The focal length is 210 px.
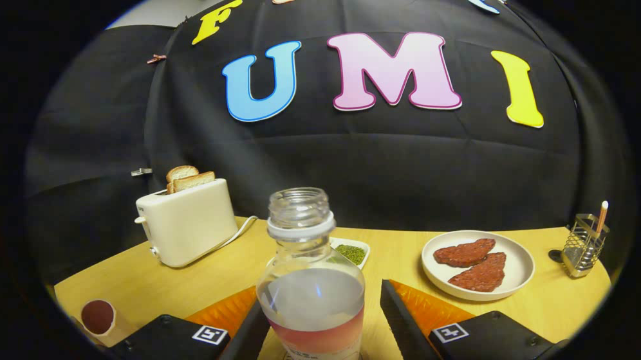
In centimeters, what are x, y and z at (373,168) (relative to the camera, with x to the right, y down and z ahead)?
(13.4, -3.4, 52.3)

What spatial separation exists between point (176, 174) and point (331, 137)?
39.8 centimetres

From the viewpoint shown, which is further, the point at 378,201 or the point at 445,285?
the point at 378,201

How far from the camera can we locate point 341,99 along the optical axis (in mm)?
517

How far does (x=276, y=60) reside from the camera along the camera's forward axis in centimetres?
55.4

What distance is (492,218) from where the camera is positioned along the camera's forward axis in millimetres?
428

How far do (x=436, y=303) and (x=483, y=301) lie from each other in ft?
0.550

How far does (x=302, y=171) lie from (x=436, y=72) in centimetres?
49.1

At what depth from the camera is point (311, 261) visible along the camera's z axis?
97 mm

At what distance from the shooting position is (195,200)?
1.192 ft

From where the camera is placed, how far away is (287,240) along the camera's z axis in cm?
9.2

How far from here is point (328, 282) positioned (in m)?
0.092

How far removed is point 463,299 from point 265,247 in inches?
14.61

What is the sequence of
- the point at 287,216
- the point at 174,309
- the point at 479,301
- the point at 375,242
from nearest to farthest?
the point at 287,216 < the point at 479,301 < the point at 174,309 < the point at 375,242

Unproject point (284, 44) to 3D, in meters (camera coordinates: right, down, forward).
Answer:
(-0.121, -0.506, 0.534)

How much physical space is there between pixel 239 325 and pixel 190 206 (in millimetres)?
349

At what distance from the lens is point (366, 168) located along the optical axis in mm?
530

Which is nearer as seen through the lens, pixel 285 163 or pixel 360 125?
pixel 360 125

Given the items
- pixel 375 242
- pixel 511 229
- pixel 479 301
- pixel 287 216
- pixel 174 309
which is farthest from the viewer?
pixel 511 229

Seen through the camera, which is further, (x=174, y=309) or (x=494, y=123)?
(x=494, y=123)

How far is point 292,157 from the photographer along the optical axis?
59.4cm

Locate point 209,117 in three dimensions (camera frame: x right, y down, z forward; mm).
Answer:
(-412, -276, 677)

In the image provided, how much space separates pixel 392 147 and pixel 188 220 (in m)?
0.494
